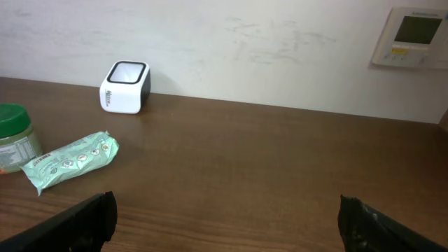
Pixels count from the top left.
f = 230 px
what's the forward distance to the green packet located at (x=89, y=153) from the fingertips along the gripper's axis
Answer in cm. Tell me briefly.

Approximately 21.3 centimeters.

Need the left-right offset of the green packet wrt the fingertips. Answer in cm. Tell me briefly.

Should be 19.8 centimeters left.

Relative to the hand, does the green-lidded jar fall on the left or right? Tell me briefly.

Left.

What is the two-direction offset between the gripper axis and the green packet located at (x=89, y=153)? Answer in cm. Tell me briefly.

Shift 19.8 centimeters left and 10.5 centimeters down.

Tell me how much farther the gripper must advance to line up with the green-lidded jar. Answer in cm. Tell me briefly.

20.4 centimeters more.

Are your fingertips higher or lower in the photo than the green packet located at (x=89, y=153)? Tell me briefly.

The fingertips are lower in the photo.

